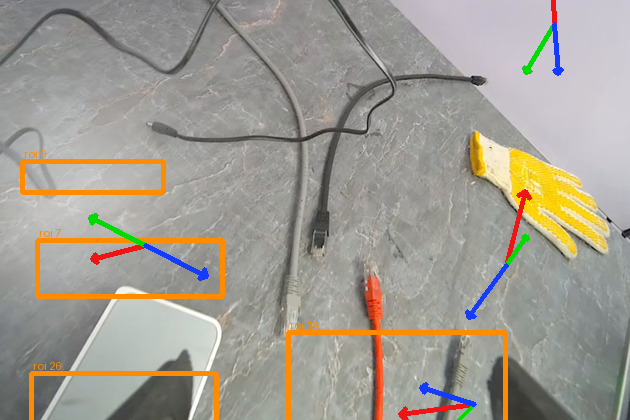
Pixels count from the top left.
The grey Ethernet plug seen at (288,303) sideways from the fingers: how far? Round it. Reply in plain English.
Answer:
Relative to the jaws, the side-to-side position of the grey Ethernet plug seen at (288,303) is 0.03 metres to the left.
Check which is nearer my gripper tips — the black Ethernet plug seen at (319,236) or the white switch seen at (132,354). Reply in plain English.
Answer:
Of the black Ethernet plug seen at (319,236) and the white switch seen at (132,354), the one closer to the gripper's fingertips is the white switch.
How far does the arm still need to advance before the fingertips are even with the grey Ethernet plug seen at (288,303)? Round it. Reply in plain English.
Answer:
In the gripper's forward direction, the gap from the tips to the grey Ethernet plug seen at (288,303) measures 0.14 metres.
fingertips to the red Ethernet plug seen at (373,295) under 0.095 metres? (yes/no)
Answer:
no
